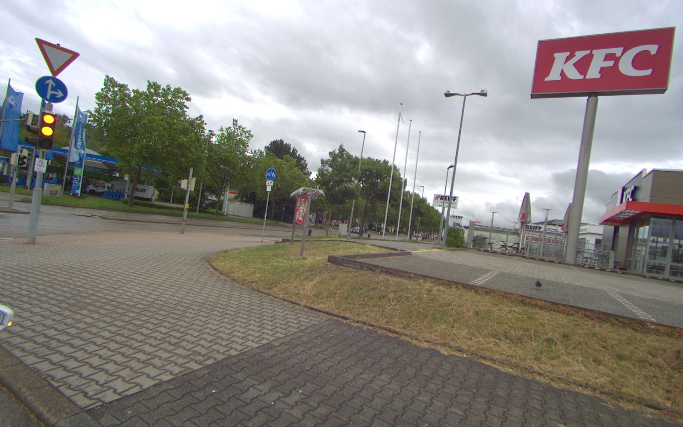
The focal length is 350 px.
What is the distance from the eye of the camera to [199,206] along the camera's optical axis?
142 feet

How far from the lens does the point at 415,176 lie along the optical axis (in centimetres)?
2664

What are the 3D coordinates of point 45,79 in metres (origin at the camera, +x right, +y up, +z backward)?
(-6.94, 3.23, -8.19)

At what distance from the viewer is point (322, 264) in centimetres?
694

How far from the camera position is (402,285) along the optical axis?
5828 mm

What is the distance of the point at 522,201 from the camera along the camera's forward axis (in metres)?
24.9

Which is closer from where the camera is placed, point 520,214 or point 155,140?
point 520,214

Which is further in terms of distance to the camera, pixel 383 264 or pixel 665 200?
pixel 665 200

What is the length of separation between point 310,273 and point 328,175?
2299cm

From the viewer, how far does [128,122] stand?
32379mm

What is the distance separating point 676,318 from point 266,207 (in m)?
73.6

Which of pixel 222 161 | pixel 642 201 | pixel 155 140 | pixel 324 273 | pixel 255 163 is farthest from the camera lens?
pixel 255 163

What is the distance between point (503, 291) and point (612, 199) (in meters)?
29.7

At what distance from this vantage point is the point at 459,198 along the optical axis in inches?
1654

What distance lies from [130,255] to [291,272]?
4.18 metres

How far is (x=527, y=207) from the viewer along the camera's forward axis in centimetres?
2468

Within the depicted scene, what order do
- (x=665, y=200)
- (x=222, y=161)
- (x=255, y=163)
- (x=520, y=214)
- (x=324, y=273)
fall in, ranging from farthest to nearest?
(x=255, y=163) > (x=222, y=161) > (x=520, y=214) > (x=665, y=200) > (x=324, y=273)

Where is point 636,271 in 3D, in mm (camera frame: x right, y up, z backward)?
(15263, -2405, -18245)

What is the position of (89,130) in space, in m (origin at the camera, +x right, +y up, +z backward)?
(-23.04, 8.14, -31.93)

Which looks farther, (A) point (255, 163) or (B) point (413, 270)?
(A) point (255, 163)

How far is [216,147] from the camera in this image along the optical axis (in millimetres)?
47208

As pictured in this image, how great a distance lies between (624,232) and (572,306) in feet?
76.1

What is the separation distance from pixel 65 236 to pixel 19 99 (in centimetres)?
3586
